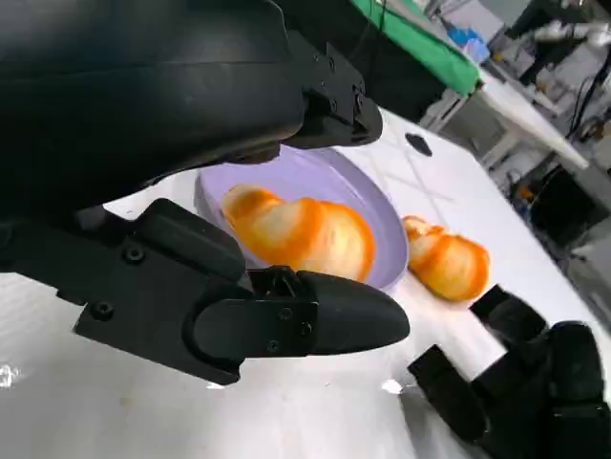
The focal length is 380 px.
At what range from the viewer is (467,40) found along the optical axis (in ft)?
3.608

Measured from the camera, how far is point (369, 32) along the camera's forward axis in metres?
0.785

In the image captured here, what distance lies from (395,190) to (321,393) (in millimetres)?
313

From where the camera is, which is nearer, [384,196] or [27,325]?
[27,325]

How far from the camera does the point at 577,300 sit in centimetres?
56.9

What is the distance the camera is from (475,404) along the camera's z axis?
0.227 meters

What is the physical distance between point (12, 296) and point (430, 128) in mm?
944

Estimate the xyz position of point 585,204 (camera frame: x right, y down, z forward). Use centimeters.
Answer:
(156.1, -15.3, 211.0)

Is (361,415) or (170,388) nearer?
(170,388)

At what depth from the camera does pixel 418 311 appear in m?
0.345

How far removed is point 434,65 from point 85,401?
880mm

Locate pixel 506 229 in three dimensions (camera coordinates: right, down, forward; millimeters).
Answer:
(322, -2, 615)

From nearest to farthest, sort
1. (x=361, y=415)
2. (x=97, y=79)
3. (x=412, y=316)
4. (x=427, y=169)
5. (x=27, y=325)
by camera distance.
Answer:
(x=97, y=79) < (x=27, y=325) < (x=361, y=415) < (x=412, y=316) < (x=427, y=169)

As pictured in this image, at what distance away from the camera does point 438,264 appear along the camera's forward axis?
1.159ft

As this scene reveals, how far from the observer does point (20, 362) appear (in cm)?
17.0

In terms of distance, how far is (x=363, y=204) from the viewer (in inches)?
15.57

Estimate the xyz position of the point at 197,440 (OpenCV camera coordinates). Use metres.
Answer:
(-0.057, 0.105, 0.186)

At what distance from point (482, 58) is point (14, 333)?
1281mm

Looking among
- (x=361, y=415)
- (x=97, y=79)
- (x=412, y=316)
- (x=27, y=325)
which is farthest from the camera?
(x=412, y=316)

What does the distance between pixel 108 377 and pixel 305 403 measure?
11.1cm

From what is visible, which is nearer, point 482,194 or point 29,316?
point 29,316

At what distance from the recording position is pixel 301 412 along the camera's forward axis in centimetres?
22.3

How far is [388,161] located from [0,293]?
1.503 ft
